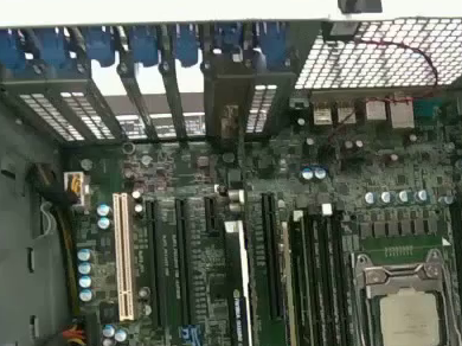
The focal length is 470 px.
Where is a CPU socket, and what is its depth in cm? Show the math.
Location: (406, 324)
Edges: (355, 326), (455, 314)
Size in pixels = sqrt((455 - 355)^2 + (326 - 314)^2) = 101 px
Physical size: about 7.6 cm
Depth = focal length * physical size / size in pixels = 470 * 7.6 / 101 = 35.4 cm
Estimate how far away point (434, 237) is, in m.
0.353
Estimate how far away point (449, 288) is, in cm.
34.9
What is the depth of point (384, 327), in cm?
33.5
